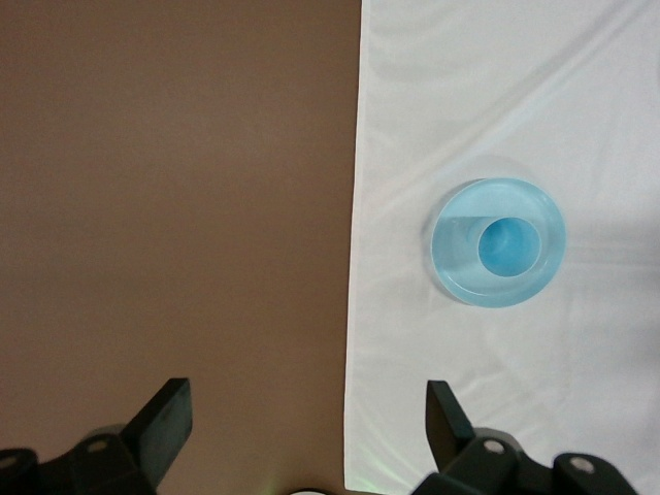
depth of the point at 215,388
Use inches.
About 25.0in.
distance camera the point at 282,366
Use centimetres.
About 62.1cm.
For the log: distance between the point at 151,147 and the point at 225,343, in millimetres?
About 309mm.
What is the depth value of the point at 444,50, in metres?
About 0.518m.
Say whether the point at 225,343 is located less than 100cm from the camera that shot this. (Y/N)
Y.
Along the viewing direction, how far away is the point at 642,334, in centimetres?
About 57.9cm.
